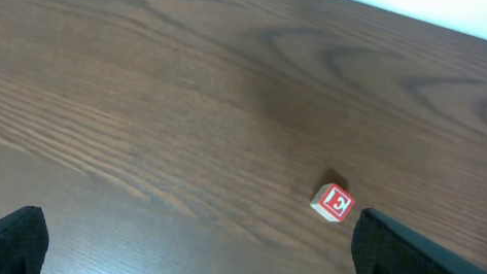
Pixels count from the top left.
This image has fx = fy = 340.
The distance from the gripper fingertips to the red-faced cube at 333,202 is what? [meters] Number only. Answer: 0.310
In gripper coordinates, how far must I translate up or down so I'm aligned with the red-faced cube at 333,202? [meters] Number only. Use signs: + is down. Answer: 0.179
